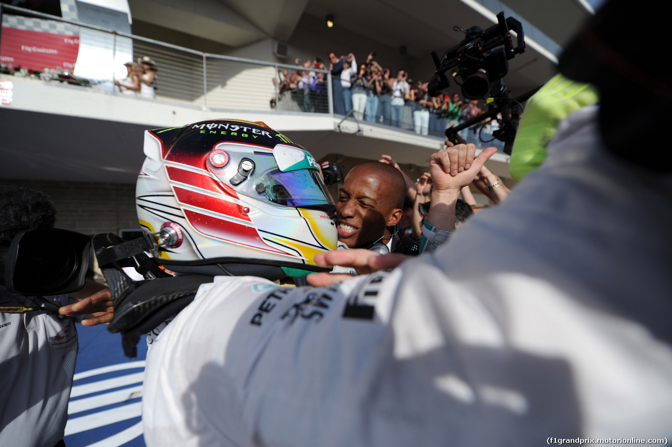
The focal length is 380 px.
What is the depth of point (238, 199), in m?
0.58
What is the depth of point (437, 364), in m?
0.32
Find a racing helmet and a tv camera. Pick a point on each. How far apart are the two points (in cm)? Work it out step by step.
Racing helmet: pixel (232, 198), depth ≈ 58.3 cm
Tv camera: pixel (484, 74), depth ≈ 106.6 cm
Offset across the image ≈ 69.6 cm
Depth offset = 106.6 − 58.3 = 48.3 cm
Straight-line distance = √(offset across the image² + depth offset²) = √(69.6² + 48.3²) = 84.7 cm
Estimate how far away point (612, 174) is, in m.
0.30
